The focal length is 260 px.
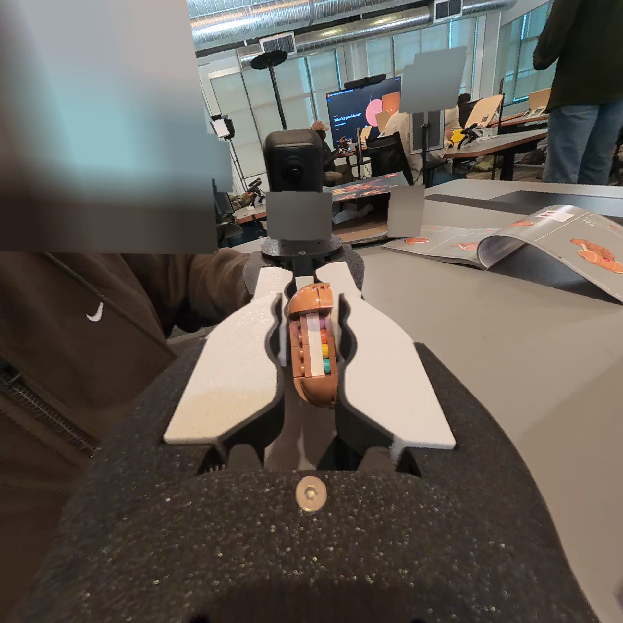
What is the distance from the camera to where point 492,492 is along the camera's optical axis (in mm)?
54

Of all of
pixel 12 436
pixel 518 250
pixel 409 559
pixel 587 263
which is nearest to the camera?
pixel 409 559

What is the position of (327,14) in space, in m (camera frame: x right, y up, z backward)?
(0.252, 4.673, -4.108)

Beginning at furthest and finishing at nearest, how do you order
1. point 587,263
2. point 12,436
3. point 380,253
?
point 380,253, point 587,263, point 12,436

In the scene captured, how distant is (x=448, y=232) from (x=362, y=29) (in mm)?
6760

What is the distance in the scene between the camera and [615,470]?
0.485 ft

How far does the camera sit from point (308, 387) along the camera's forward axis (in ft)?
0.425

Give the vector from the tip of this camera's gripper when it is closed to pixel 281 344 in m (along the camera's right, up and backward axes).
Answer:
(-0.016, -0.027, -0.001)

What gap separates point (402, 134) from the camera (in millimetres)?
2001

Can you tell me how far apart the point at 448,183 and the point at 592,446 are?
843mm

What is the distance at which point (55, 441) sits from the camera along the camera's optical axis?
0.147 meters

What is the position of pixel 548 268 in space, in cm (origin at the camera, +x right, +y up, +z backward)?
(29.3, 5.3, -32.3)

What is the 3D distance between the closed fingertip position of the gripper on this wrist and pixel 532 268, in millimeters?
340

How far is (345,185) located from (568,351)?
683 millimetres

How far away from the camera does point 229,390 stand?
74 millimetres

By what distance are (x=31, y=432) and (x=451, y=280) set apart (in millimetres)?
410

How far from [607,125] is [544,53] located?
1.847 ft

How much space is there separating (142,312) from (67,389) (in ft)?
0.359

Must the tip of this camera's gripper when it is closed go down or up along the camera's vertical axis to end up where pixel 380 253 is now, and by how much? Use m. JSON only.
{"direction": "up", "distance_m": 0.099}

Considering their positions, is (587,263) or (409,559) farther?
(587,263)

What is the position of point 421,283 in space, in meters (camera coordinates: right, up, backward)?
(0.153, 0.039, -0.363)

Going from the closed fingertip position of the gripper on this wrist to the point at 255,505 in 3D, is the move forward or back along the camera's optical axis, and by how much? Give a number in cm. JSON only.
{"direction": "back", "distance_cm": 9.6}

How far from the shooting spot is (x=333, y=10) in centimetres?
408.2

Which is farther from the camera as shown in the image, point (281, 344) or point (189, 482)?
point (281, 344)

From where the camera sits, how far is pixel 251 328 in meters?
0.099

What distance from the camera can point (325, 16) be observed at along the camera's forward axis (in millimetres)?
4132
